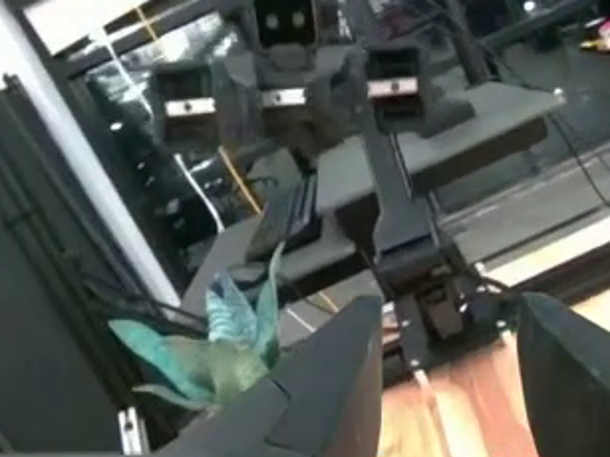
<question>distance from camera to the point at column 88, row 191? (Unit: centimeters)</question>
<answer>roughly 340 cm</answer>
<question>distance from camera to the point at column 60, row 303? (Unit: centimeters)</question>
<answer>roughly 71 cm</answer>
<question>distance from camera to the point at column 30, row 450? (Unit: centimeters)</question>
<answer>roughly 273 cm</answer>
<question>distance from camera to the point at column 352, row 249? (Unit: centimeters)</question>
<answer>roughly 108 cm</answer>
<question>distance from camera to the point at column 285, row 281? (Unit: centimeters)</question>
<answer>roughly 108 cm</answer>
